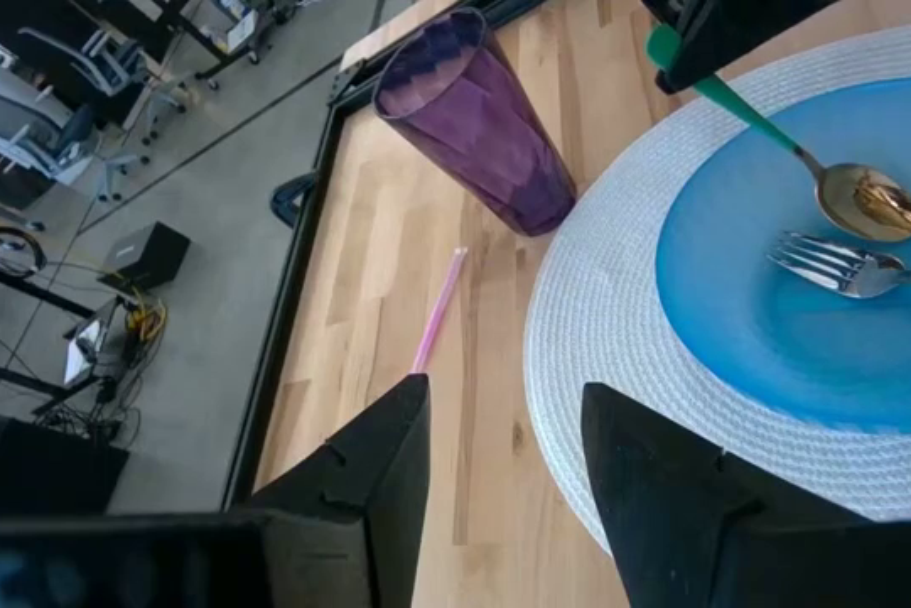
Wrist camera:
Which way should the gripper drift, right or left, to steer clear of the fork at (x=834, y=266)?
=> left
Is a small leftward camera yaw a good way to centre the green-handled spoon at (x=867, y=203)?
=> no
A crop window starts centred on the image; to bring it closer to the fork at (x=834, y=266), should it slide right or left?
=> right
